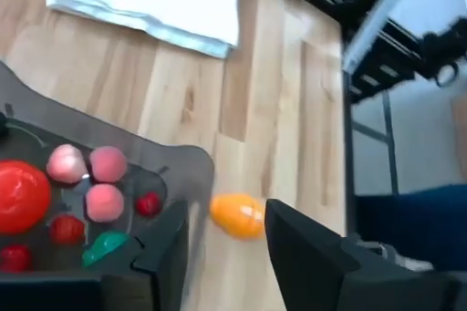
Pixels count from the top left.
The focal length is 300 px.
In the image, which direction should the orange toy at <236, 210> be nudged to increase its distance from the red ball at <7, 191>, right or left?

right

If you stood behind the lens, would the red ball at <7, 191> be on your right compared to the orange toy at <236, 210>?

no

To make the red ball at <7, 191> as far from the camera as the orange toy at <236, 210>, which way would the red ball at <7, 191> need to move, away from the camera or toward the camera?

away from the camera

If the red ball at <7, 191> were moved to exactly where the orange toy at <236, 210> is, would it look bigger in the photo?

no

